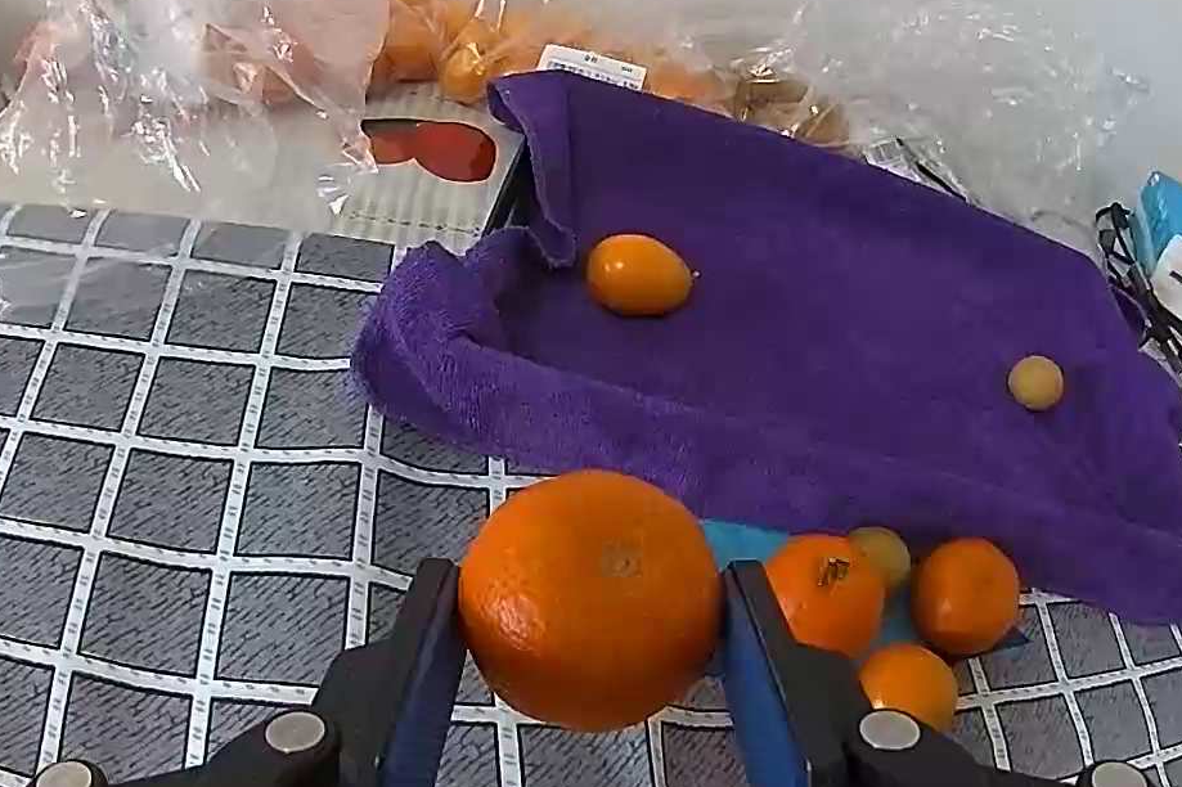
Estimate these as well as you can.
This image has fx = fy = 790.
> The large orange at (591, 598) is where the grey checked cloth at (76, 488) has to end up. Which way does it move, left or right?
right
> would the large orange at (591, 598) travel farther from the camera or closer to it on its way to the small oval orange fruit at (634, 273)?
farther
> Would the robot find the small oval orange fruit at (634, 273) too wide for its fingers, which open to 0.71in? True or false?
true
> Relative to the small oval orange fruit at (634, 273), tell me if the grey checked cloth at (76, 488) is right or left in the image.
left
> width of the large orange at (591, 598) more than 3in? True or false?
false
> hey, quick one: if someone slid the grey checked cloth at (76, 488) over to the large orange at (591, 598), would it be getting closer to the camera or farther from it?
closer
> To bring the small oval orange fruit at (634, 273) over to the large orange at (591, 598), does the robot need to move it down or up in the image?
down
